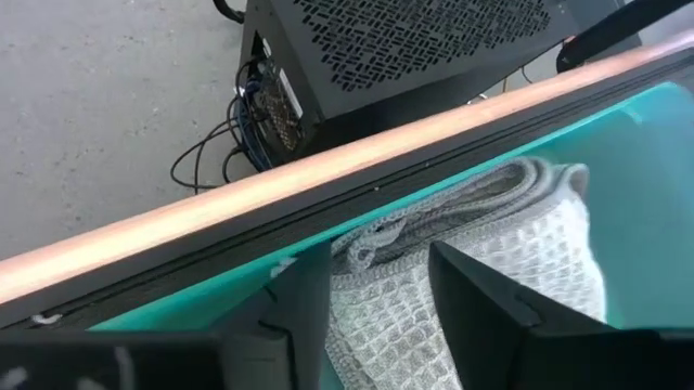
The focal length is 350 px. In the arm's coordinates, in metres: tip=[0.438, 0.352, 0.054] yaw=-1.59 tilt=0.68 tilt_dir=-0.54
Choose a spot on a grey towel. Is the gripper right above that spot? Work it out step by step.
Grey towel: at (378, 324)
Spot straight below the gripper: (341, 264)
Gap right in the image ~ 0.017 m
Gap up in the image ~ -0.024 m
Image right, in the arm's axes = (cos(yaw), sin(yaw)) = (cos(-1.59), sin(-1.59)) = (-0.019, -1.000)
Image up, in the arm's axes = (-sin(yaw), cos(yaw)) = (1.000, -0.019)
Move = gap right * image right + gap up * image up = 0.017 * (-0.019, -1.000) + (-0.024) * (1.000, -0.019) = (-0.024, -0.017) m
Goal = tip + move = (0.438, 0.352) + (-0.024, -0.017) = (0.414, 0.335) m
Length of the move = sqrt((-0.024)**2 + (-0.017)**2) = 0.029 m
Lined up (within 0.02 m)? 0.029 >= 0.02, so no
